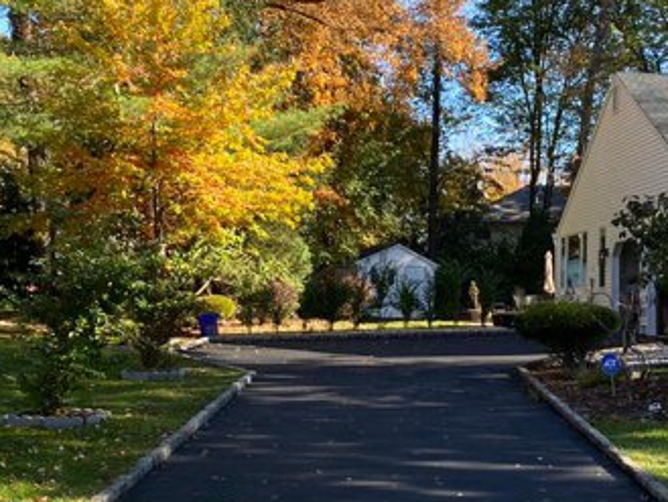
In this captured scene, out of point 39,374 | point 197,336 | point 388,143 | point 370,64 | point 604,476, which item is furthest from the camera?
point 388,143

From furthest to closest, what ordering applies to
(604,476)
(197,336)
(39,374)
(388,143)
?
(388,143) → (197,336) → (39,374) → (604,476)

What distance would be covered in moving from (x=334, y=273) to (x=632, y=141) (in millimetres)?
12519

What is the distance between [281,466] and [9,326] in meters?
19.7

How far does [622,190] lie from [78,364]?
1836 cm

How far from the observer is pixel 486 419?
47.0ft

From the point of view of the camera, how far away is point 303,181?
92.9 ft

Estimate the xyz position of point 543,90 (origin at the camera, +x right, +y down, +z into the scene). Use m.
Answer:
(9.78, -7.48, 54.83)

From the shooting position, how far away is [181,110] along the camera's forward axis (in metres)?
23.4

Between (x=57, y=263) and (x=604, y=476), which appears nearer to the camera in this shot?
(x=604, y=476)

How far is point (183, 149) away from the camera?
23.4 m

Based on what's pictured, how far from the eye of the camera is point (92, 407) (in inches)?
574

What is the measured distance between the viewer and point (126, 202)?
2392cm

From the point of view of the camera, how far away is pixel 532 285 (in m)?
44.4

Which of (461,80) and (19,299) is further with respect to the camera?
(461,80)

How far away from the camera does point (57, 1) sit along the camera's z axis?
26.0 meters

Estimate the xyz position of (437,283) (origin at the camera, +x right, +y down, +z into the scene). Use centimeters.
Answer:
(349, 109, 3944)

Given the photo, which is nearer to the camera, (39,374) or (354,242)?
(39,374)

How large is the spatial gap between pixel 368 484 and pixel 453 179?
4396 centimetres

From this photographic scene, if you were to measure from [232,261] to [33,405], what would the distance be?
27.4 feet

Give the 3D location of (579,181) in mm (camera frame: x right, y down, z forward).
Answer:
(7050, -1986, 33455)

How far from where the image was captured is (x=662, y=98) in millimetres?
27070

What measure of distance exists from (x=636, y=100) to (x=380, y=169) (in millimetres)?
22237
